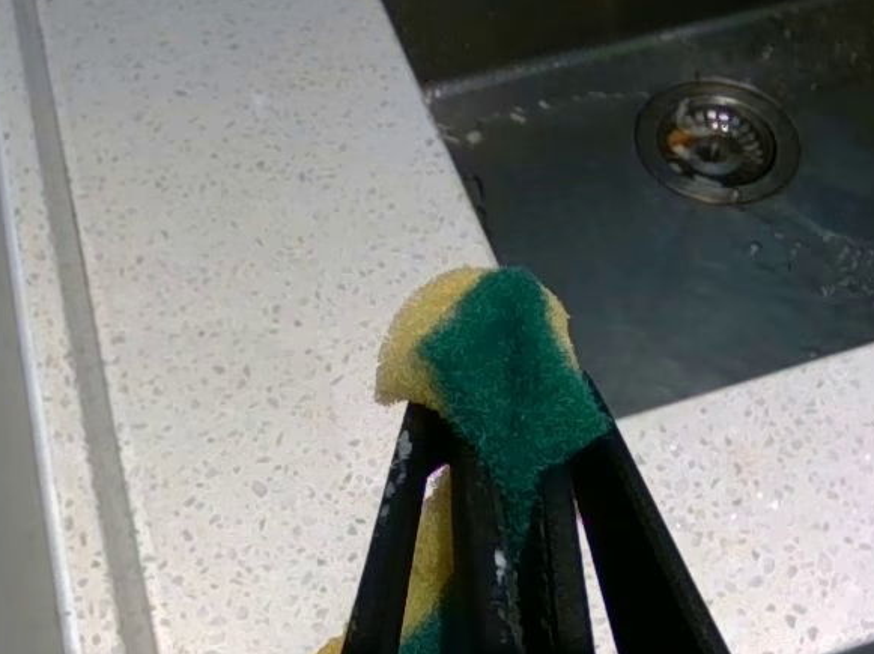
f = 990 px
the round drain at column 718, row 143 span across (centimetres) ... 11
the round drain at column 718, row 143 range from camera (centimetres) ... 68
